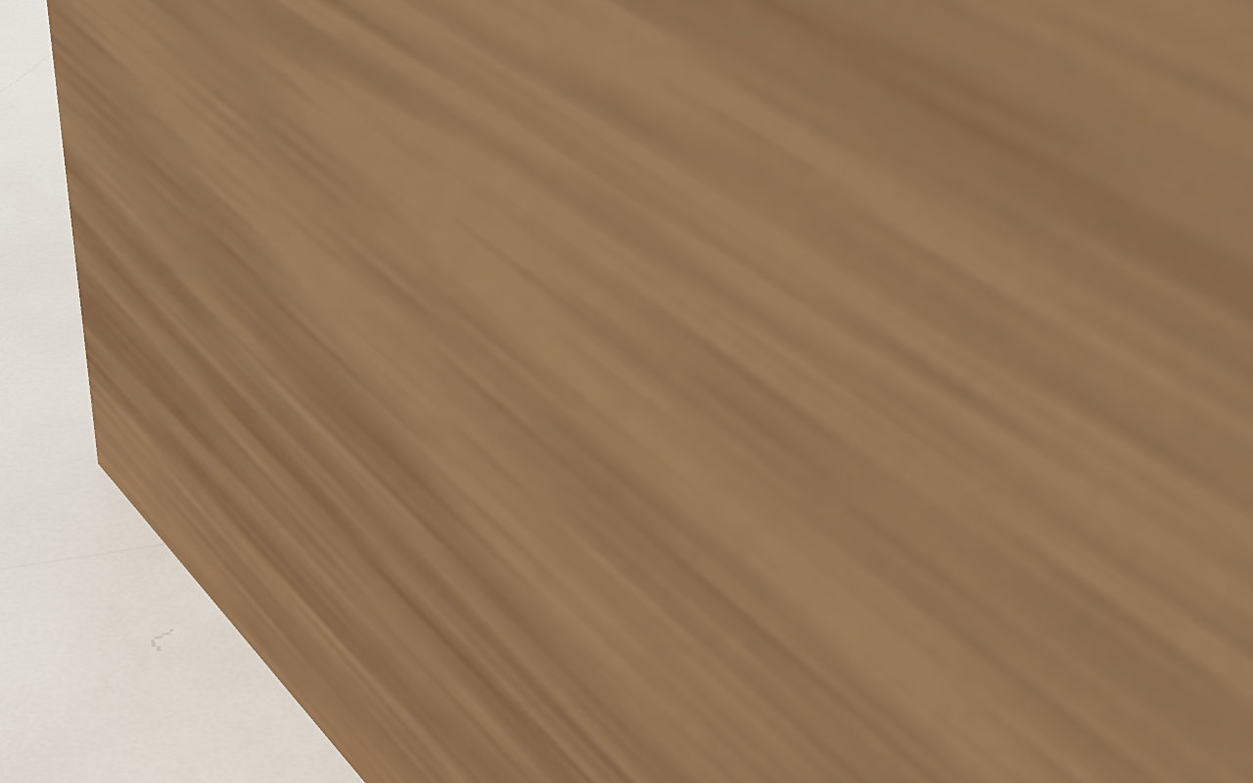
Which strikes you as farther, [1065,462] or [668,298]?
[668,298]

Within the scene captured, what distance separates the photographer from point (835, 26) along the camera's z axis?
0.486 feet

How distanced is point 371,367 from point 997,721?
0.097m

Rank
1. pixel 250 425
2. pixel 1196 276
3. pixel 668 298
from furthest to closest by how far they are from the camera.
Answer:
pixel 250 425 → pixel 668 298 → pixel 1196 276

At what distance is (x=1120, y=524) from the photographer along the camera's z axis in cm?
13.7

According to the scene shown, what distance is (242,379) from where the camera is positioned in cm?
26.3

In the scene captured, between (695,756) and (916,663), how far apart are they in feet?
0.125

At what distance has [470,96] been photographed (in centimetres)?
19.5

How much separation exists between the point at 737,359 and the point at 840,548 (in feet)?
0.056

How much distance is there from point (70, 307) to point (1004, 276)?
255 mm

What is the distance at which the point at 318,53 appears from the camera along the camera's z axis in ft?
0.720

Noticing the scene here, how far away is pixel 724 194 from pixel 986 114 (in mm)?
31

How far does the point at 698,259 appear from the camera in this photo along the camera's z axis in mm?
170

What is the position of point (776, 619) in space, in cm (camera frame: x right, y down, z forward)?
(1.2, 1.9, 17.5)

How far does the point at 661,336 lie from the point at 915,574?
3.3 cm

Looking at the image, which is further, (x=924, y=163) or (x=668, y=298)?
(x=668, y=298)

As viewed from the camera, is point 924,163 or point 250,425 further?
point 250,425

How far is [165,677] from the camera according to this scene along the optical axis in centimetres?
28.2

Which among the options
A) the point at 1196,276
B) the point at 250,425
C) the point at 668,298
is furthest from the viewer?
the point at 250,425

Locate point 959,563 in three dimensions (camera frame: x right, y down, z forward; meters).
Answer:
(0.024, 0.012, 0.153)

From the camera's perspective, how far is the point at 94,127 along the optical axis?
28.4 centimetres

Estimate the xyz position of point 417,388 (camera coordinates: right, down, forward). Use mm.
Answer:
(-22, 0, 221)

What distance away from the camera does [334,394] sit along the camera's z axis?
240 millimetres
